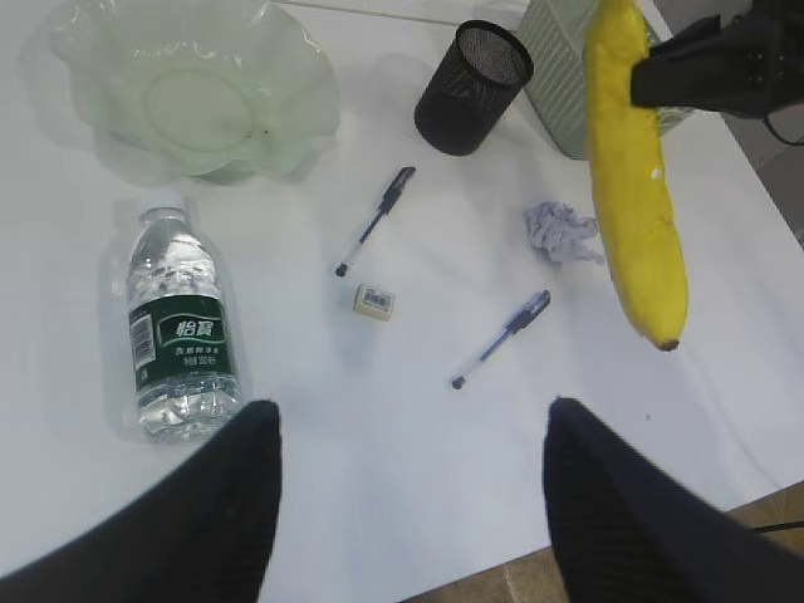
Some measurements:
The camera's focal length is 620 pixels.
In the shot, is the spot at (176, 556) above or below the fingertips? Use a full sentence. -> The spot at (176, 556) appears below the fingertips in the shot.
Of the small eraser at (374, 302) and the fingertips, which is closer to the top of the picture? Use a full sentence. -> The small eraser at (374, 302) is nearer the top of the picture than the fingertips.
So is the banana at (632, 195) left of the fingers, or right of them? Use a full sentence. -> The banana at (632, 195) lies to the gripper's right.
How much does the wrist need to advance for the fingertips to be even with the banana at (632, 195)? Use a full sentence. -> Projected onto the approach axis, the distance from the fingertips to the banana at (632, 195) comes to 0.210 meters.
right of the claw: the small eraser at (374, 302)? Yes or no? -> no
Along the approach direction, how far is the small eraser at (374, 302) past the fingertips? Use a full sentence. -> Along the tool axis, the small eraser at (374, 302) sits beyond the tool tip by 0.366 meters.
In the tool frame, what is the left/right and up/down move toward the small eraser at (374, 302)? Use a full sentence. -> The alignment correction needed for the small eraser at (374, 302) in the gripper's frame is 0.028 meters left and 0.126 meters down.
